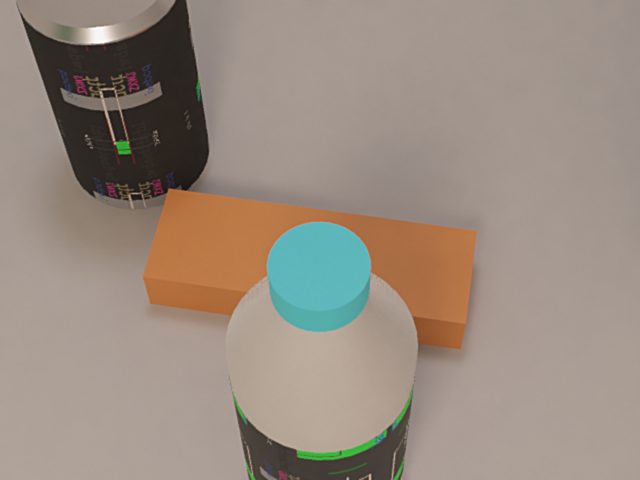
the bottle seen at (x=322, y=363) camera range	346mm
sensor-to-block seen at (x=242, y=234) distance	503mm
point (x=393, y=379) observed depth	361mm
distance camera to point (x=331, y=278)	331mm
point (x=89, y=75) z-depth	454mm
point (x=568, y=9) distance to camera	602mm
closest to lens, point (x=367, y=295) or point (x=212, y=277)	point (x=367, y=295)
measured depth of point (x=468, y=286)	488mm
